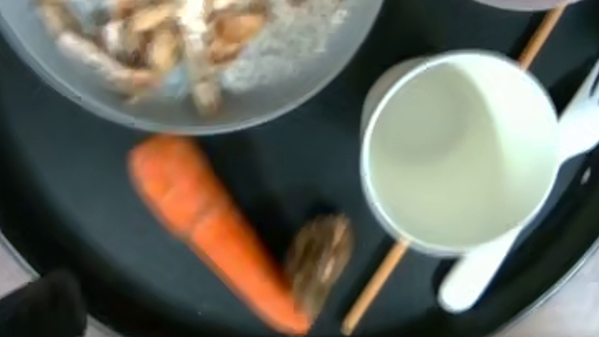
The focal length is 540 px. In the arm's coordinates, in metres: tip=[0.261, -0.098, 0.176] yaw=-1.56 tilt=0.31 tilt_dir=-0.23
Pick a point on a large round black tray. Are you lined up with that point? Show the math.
Large round black tray: at (40, 196)
Spot straight below the gripper: (319, 113)
Error right in the picture ≈ -0.140 m
Error up in the picture ≈ -0.043 m
Picture right, in the arm's axes = (cos(yaw), sin(yaw)) = (cos(-1.56), sin(-1.56)) = (0.011, -1.000)
Picture up, in the arm's axes = (-sin(yaw), cos(yaw)) = (1.000, 0.011)
Move = error right × picture right + error up × picture up = -0.140 × (0.011, -1.000) + (-0.043) × (1.000, 0.011) = (-0.045, 0.140) m
Target = tip + move = (0.261, -0.098) + (-0.045, 0.140) = (0.216, 0.042) m
Length of the move = √((-0.045)² + 0.140²) = 0.147 m
Lined up (within 0.02 m)? 0.147 ≥ 0.02, so no
